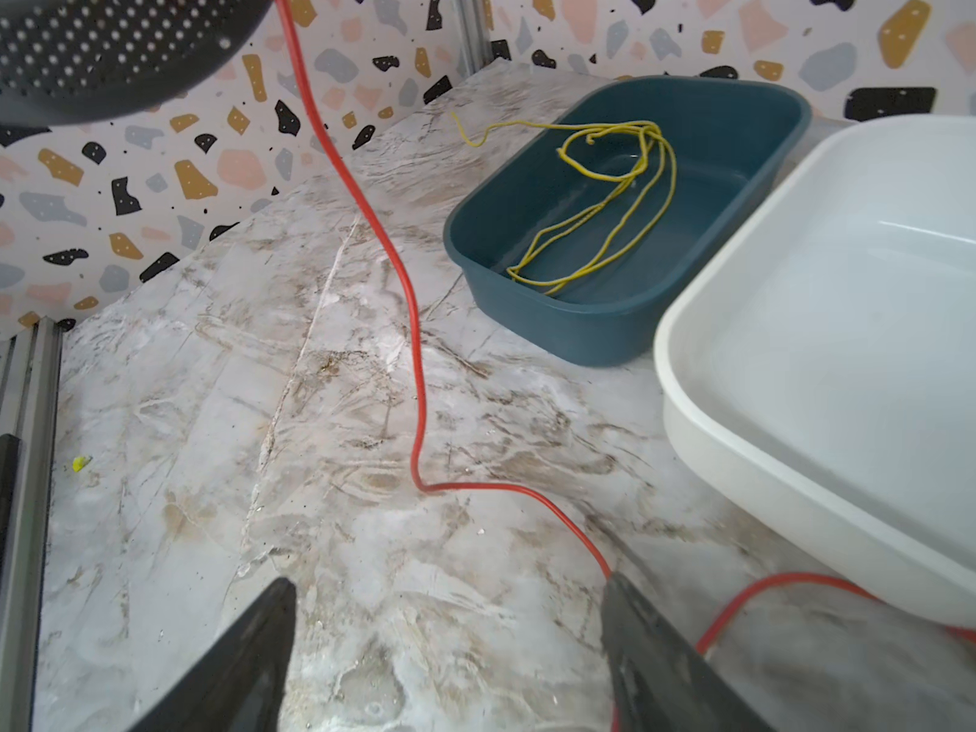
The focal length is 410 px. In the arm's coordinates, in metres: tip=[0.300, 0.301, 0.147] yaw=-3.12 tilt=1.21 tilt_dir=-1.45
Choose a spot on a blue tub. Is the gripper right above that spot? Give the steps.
Blue tub: at (537, 318)
Going straight down, the gripper lands at: (515, 675)
Error right in the picture ≈ 0.039 m
Error up in the picture ≈ 0.158 m
Picture right, in the arm's axes = (cos(yaw), sin(yaw)) = (cos(-3.12), sin(-3.12)) = (-1.000, -0.022)
Picture up, in the arm's axes = (-sin(yaw), cos(yaw)) = (0.022, -1.000)
Move = error right × picture right + error up × picture up = 0.039 × (-1.000, -0.022) + 0.158 × (0.022, -1.000) = (-0.036, -0.159) m
Target = tip + move = (0.300, 0.301) + (-0.036, -0.159) = (0.264, 0.142) m
Distance to move = √((-0.036)² + (-0.159)²) = 0.163 m
Lined up (within 0.02 m)? 0.163 ≥ 0.02, so no
